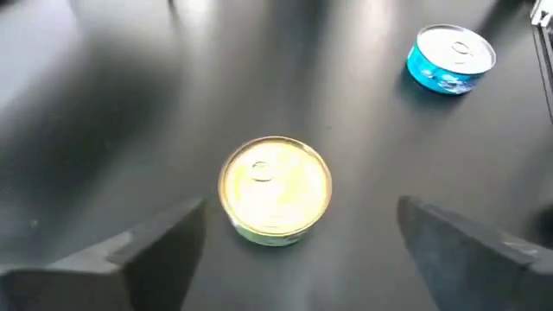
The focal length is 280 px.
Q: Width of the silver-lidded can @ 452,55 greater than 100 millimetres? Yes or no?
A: No
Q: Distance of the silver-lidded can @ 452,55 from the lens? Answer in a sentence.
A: From the viewpoint of this photo, the silver-lidded can @ 452,55 is 30.7 centimetres away.
